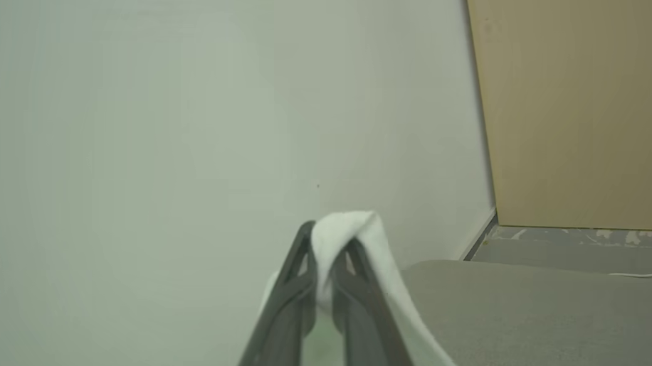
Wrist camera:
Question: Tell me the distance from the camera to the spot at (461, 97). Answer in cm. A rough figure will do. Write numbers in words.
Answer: one hundred nineteen centimetres

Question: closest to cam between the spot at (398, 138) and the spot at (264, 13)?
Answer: the spot at (264, 13)

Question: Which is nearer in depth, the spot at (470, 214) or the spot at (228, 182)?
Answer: the spot at (228, 182)

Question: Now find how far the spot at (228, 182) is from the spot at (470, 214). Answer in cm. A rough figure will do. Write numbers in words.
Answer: ninety-two centimetres

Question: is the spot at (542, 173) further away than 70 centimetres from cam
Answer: yes

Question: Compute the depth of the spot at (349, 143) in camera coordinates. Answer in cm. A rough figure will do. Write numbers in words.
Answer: seventy-six centimetres

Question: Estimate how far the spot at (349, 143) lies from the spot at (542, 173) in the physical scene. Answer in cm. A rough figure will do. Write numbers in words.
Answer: eighty centimetres

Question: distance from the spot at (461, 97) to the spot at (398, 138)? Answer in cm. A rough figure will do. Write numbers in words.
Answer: forty-three centimetres

